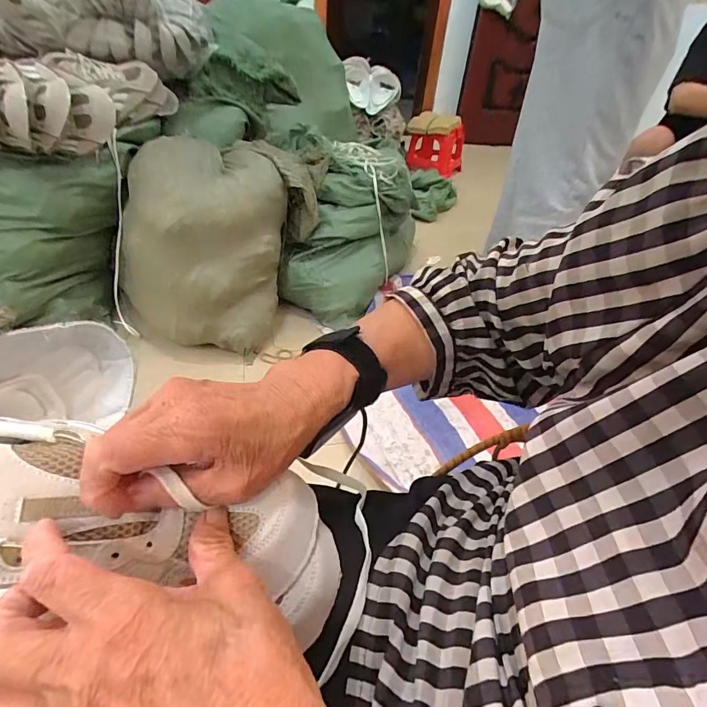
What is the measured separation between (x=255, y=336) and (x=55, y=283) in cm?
54.0

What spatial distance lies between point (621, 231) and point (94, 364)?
454 millimetres

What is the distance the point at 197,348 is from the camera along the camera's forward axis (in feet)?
3.513

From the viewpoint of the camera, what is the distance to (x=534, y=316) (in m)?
0.283

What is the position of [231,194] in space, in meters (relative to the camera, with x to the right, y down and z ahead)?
(-0.276, -0.360, 0.935)

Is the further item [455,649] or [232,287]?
[232,287]

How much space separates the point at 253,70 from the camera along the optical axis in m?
1.186

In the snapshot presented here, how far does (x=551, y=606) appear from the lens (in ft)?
0.549

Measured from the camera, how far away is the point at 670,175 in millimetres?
180

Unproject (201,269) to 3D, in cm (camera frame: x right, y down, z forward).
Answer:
(-34.6, -19.1, 93.5)

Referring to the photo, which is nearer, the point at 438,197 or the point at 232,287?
the point at 232,287

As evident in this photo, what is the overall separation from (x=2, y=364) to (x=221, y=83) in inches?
46.29

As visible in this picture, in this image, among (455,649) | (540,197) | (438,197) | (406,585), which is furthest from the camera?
(438,197)

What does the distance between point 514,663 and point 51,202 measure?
125.0 centimetres

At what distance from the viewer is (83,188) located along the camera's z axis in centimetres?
99.1

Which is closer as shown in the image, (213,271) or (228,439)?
(228,439)

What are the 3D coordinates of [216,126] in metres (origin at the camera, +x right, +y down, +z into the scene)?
(-0.370, -0.614, 1.114)

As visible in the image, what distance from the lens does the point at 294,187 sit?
105.8 cm

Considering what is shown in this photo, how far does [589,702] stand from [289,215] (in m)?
1.092

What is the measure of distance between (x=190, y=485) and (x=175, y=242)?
0.848 metres

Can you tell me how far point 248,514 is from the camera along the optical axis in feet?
0.769

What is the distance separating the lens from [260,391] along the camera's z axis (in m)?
0.245

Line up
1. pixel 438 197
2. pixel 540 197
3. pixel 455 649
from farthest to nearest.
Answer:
pixel 438 197, pixel 540 197, pixel 455 649
